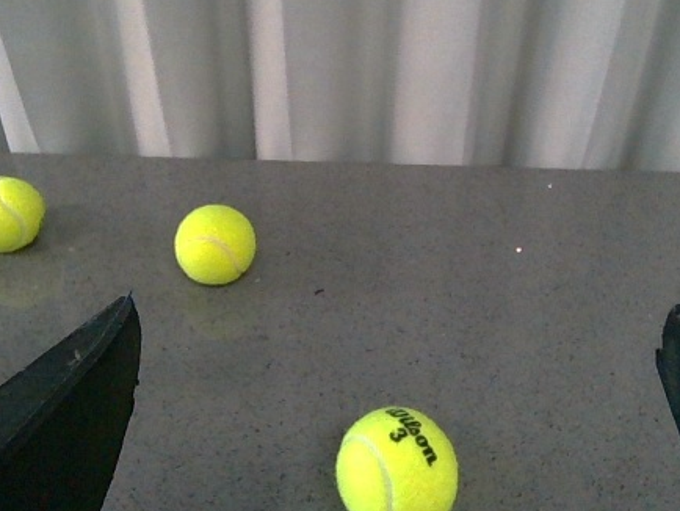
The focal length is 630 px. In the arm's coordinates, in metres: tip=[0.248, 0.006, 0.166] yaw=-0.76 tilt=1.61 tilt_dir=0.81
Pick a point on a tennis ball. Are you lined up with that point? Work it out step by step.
Tennis ball: pixel (395, 467)
Going straight down, the gripper lands: below the picture
Offset right in the picture ~ 0.016 m
Offset up in the picture ~ 0.134 m
Picture right, in the arm's axes = (cos(yaw), sin(yaw)) = (cos(-0.76), sin(-0.76)) = (0.725, -0.689)
Picture up, in the arm's axes = (-sin(yaw), cos(yaw)) = (0.689, 0.725)
Move = offset right * picture right + offset up * picture up = 0.016 * (0.725, -0.689) + 0.134 * (0.689, 0.725) = (0.104, 0.086) m
Goal = tip + move = (0.248, 0.006) + (0.104, 0.086) = (0.352, 0.092) m
Length of the move = sqrt(0.104**2 + 0.086**2) = 0.135 m
Lined up (within 0.02 m)? 0.135 >= 0.02, so no
